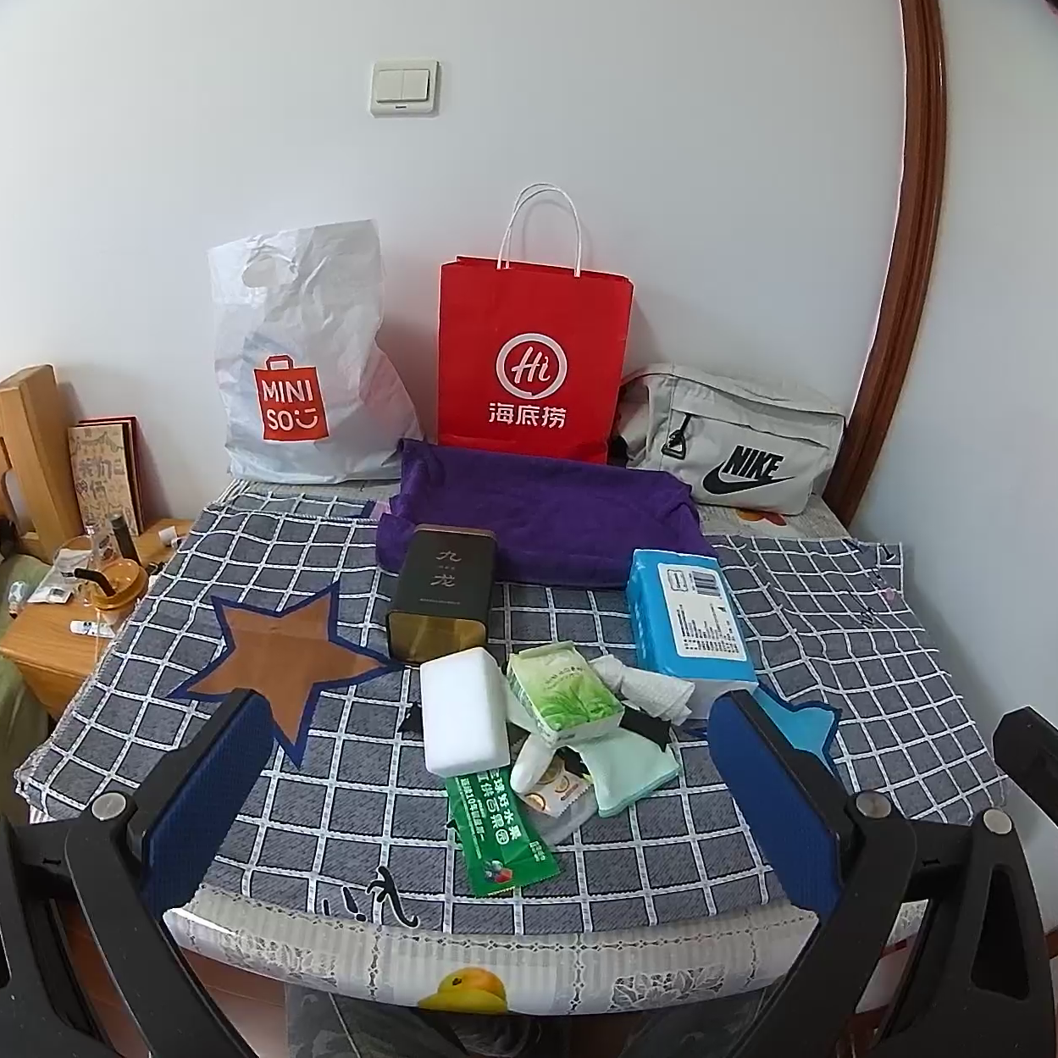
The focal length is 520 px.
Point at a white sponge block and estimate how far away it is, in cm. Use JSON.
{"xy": [460, 684], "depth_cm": 33.7}
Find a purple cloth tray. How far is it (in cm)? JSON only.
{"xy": [568, 524], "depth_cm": 60.6}
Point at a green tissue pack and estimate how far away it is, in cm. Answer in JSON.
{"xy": [568, 704], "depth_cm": 31.1}
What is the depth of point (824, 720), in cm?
38.3
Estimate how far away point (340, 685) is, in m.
0.399
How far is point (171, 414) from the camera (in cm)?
74.1
